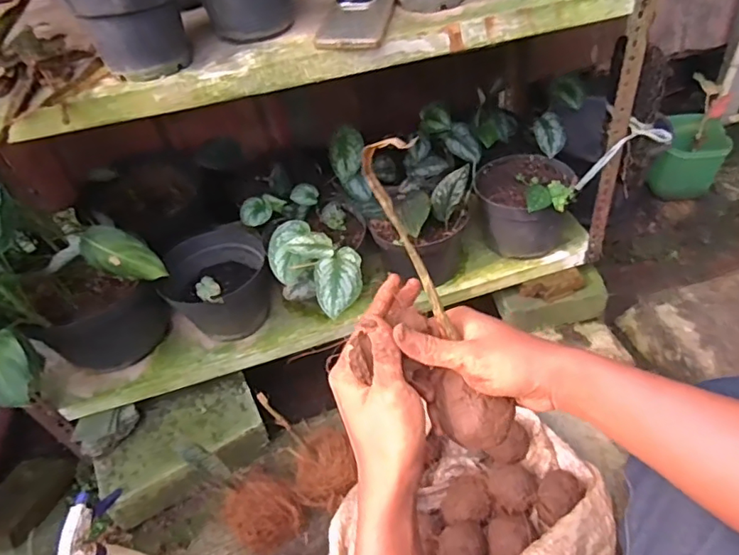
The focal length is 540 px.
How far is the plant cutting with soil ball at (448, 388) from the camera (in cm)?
39.5
